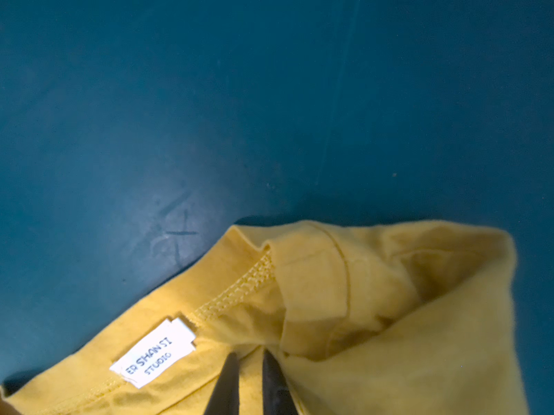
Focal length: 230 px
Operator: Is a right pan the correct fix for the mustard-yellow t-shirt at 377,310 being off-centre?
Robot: yes
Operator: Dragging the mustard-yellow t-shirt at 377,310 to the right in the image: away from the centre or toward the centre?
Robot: away from the centre
